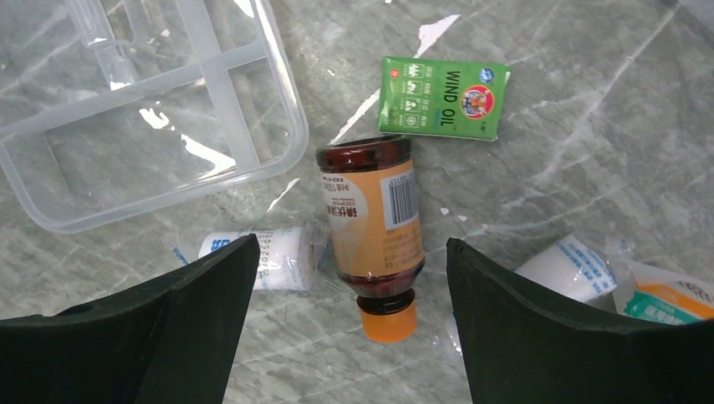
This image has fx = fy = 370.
Question: Please provide the camera-relative position of the brown bottle as an (x, y, z) triple in metres, using the convention x right, y down, z forward.
Answer: (0.003, 0.010, 0.158)

